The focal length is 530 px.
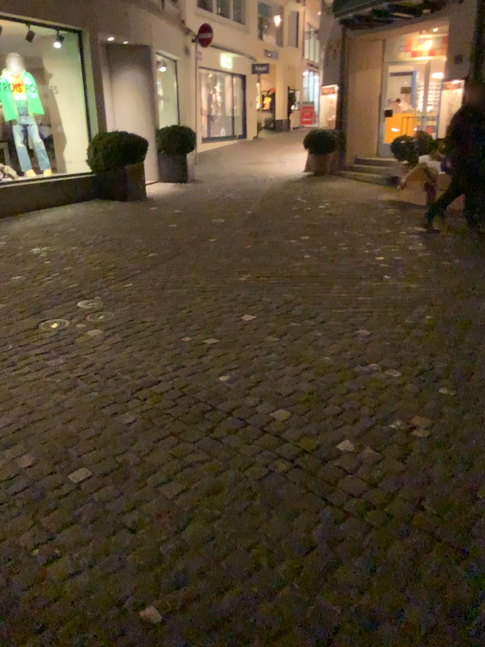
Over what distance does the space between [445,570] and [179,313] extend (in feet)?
8.80

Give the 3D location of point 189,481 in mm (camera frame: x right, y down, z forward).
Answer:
(-212, 628, 2143)

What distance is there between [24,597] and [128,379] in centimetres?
147

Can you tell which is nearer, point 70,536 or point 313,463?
point 70,536

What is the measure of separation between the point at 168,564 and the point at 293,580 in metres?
0.40

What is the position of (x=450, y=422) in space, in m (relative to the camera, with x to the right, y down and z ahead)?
(0.99, 0.47, 2.55)

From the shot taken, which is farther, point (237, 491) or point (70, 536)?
point (237, 491)

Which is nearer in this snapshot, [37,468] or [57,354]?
[37,468]

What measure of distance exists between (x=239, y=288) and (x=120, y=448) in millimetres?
2430

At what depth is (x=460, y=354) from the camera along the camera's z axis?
3.28m

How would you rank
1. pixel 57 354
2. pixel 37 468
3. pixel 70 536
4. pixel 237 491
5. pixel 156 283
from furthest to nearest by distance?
pixel 156 283 → pixel 57 354 → pixel 37 468 → pixel 237 491 → pixel 70 536

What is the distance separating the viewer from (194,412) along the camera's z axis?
104 inches

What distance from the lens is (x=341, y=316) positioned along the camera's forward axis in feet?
12.9

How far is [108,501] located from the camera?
79.8 inches

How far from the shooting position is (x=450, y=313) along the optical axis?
3953mm

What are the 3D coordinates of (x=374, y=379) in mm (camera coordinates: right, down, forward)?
(731, 310, 2967)

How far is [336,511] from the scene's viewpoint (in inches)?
77.9

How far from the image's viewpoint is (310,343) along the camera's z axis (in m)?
3.43

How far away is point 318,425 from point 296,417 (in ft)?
0.40

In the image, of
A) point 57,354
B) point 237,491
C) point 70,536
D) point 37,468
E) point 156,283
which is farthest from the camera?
point 156,283

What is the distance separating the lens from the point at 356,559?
176cm

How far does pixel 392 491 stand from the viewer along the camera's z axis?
2.09m

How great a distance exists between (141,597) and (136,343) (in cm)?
201
